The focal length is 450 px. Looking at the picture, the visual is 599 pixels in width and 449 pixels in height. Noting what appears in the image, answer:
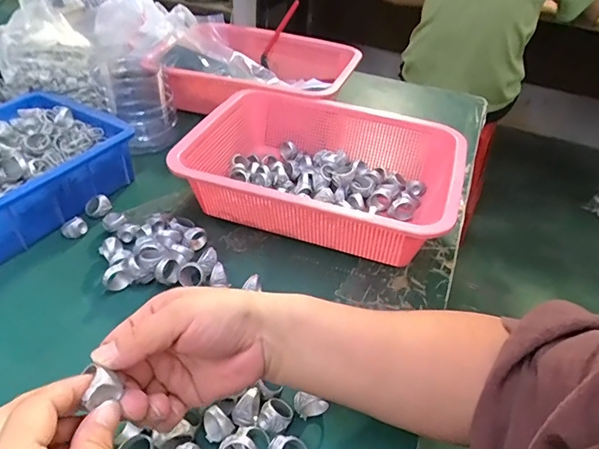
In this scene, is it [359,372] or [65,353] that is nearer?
[359,372]

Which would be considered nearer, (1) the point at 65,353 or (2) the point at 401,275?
(1) the point at 65,353

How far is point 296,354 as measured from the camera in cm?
29.1

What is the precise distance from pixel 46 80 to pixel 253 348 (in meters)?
0.501

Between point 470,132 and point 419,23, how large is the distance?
0.493 metres

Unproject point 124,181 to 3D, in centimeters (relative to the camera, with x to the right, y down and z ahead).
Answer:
(-21.5, -5.2, 55.3)

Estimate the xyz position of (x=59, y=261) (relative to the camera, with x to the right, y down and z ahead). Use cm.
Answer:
(-24.6, 3.8, 46.3)

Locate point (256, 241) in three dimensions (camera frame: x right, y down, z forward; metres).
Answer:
(-0.048, 0.019, 0.499)

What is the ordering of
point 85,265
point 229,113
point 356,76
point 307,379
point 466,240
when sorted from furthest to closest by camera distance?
point 466,240 > point 356,76 > point 229,113 > point 85,265 > point 307,379

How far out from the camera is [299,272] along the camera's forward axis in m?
0.466

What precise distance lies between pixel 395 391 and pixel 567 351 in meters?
0.111

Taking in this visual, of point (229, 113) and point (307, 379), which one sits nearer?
point (307, 379)

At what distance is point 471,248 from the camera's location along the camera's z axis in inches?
66.04

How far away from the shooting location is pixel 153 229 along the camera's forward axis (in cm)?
47.8

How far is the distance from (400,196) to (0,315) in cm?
43.1

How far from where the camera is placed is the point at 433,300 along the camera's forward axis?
0.448 meters

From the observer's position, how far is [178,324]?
263mm

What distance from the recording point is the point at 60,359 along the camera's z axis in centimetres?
39.5

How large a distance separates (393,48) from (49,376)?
4.068 feet

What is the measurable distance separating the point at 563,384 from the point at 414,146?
0.361 m

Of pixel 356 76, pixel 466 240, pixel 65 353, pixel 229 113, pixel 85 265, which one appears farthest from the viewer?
pixel 466 240

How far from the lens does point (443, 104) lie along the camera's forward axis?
0.788m

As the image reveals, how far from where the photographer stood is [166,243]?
18.33 inches
